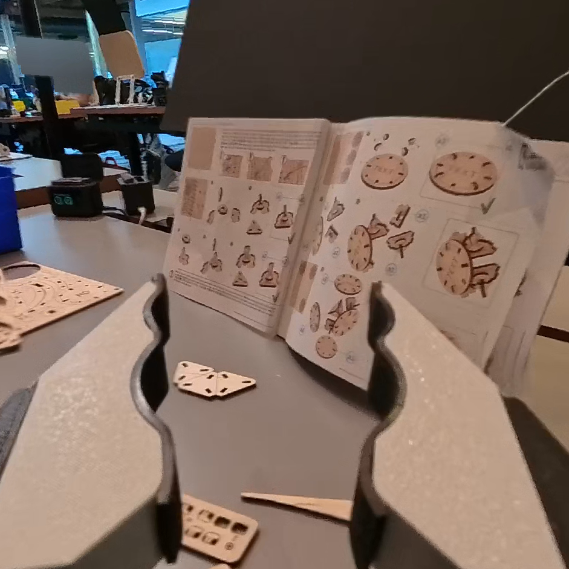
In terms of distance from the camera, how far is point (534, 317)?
0.962 ft

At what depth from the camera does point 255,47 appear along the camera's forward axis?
464mm

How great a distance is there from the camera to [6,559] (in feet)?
0.19

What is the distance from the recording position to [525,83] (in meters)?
0.33

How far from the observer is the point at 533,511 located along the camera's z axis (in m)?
0.07

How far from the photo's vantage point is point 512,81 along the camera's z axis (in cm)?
33.4

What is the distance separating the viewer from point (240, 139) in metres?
0.44

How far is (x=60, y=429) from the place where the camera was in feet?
0.26

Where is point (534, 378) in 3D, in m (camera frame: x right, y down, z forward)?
(0.169, 0.067, 0.330)

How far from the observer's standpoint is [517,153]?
0.904 feet
